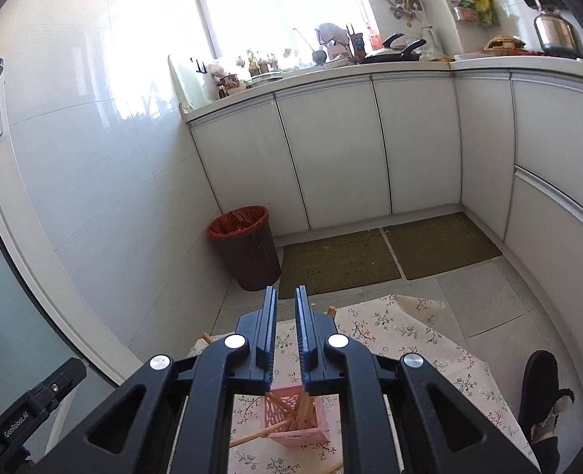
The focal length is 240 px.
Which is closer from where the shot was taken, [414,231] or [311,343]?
[311,343]

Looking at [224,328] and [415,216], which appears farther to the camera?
[415,216]

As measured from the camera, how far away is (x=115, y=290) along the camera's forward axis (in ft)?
1.527

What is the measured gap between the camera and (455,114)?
788 mm

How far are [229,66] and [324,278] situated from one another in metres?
1.368

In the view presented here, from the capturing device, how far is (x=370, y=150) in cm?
93.0

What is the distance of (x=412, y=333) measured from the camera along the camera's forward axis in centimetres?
38.1

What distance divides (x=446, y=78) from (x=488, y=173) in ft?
1.440

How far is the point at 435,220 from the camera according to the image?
42.58 inches

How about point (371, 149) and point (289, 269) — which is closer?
point (371, 149)

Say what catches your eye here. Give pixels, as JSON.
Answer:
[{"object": "wall rack", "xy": [464, 14]}]

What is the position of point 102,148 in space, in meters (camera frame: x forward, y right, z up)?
(0.463, -0.493, 0.232)

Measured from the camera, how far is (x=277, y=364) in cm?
40.5

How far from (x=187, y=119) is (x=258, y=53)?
775 millimetres

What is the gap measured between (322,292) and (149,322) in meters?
0.617

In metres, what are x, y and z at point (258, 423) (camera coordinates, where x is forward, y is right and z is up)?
(0.310, -0.052, -0.306)

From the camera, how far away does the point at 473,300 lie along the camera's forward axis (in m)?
0.642

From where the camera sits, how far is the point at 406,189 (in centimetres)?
100.9
